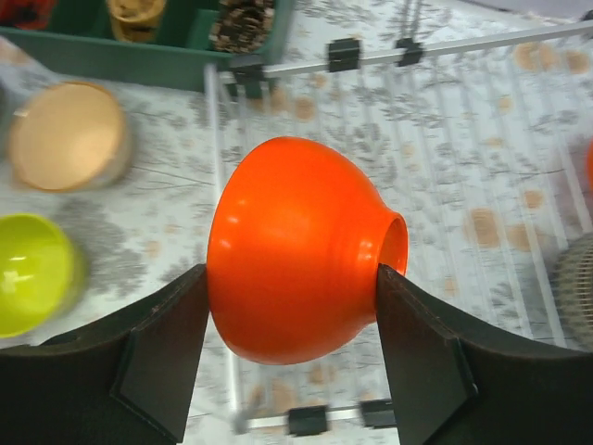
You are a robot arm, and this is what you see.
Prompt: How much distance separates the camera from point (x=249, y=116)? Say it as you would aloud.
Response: three hundred ninety-eight millimetres

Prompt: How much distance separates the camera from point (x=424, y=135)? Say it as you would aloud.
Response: three hundred seventy-eight millimetres

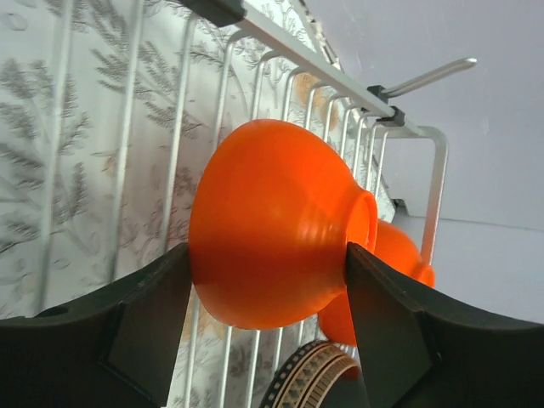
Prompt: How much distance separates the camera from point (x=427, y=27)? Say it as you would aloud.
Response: two hundred sixty-six millimetres

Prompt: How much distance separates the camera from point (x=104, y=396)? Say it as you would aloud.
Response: seventy-one millimetres

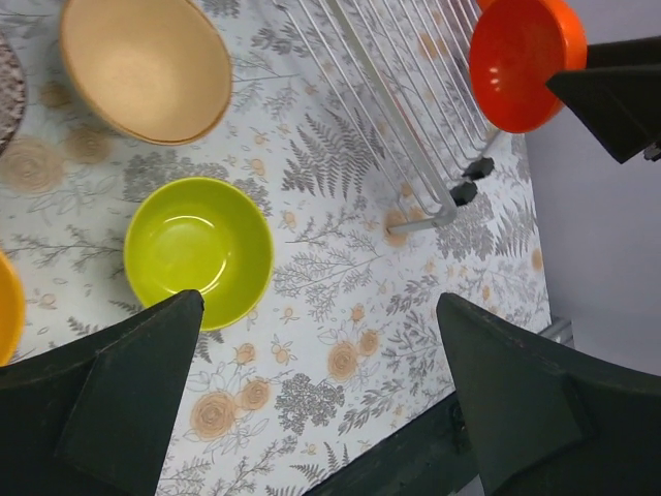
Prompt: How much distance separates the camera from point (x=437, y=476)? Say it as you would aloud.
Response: five hundred seventeen millimetres

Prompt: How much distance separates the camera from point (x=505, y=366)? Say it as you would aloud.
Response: ninety-six millimetres

